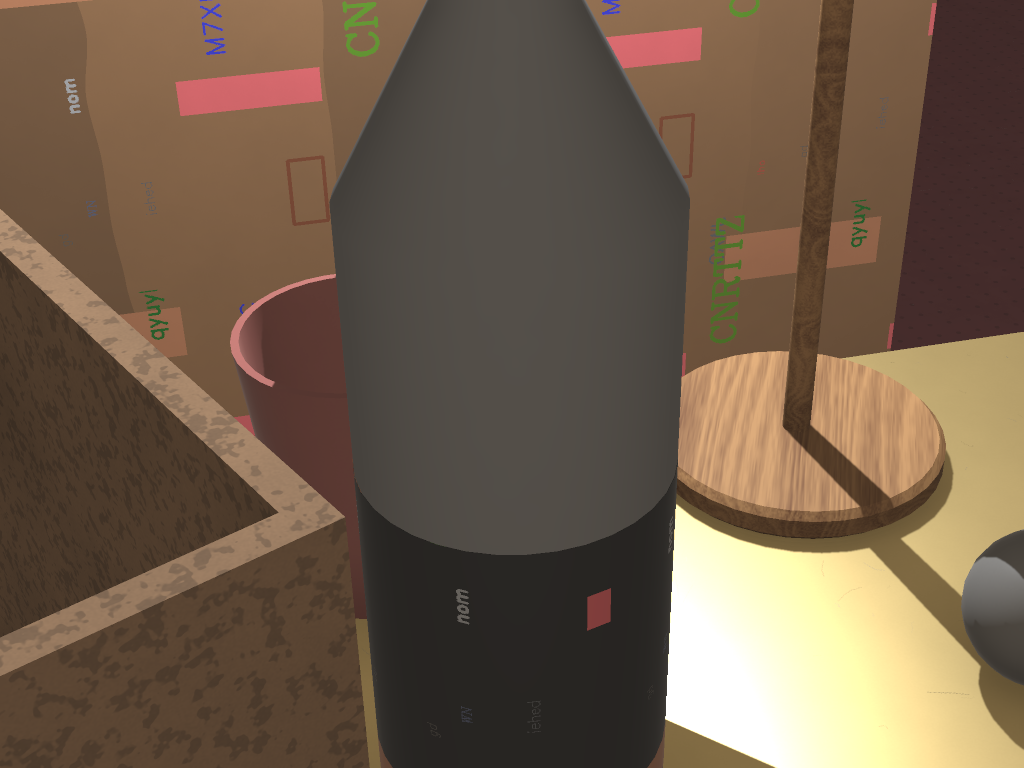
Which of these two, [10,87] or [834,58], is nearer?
[834,58]

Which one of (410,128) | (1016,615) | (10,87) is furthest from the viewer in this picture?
(10,87)

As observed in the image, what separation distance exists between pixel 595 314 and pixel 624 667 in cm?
11.5

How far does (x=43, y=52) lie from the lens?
0.950 metres

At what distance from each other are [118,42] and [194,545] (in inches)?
26.54

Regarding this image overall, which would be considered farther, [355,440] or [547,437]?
[355,440]

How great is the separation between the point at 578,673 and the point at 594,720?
0.020 m

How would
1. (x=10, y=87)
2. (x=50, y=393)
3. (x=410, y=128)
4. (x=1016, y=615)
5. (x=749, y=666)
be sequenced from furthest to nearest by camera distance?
1. (x=10, y=87)
2. (x=749, y=666)
3. (x=1016, y=615)
4. (x=50, y=393)
5. (x=410, y=128)

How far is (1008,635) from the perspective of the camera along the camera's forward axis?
0.540 m

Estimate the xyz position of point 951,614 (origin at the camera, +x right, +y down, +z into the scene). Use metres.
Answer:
(0.167, 0.088, 0.600)

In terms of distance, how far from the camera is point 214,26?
96.5cm

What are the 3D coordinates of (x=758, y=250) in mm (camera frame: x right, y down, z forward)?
(179, -97, 1144)

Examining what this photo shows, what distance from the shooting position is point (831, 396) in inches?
27.57

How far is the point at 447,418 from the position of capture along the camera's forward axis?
373 millimetres

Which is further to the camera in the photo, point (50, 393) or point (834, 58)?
point (834, 58)

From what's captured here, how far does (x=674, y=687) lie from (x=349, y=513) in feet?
0.437

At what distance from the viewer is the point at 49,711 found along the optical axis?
0.276 m

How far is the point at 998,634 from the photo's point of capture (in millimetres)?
543

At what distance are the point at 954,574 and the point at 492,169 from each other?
0.347 m

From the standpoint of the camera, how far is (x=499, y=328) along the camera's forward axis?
35.6 centimetres

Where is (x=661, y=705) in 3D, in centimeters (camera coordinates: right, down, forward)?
(4.4, 9.4, 46.0)

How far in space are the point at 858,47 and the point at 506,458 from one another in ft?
2.553

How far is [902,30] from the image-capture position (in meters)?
1.075
